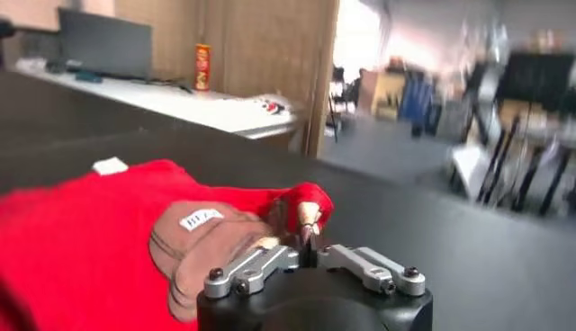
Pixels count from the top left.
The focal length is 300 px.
depth of pixel [547, 37]: 5.33 meters
pixel [504, 232] or pixel [544, 16] in front: Pixel [504, 232]
depth reading for pixel [50, 91]: 0.87 meters
lens-to-pixel [451, 309] distance: 0.25 meters
point-to-point distance pixel [544, 16]–pixel [492, 138]: 3.82 meters
depth of pixel [492, 138]: 3.28 meters
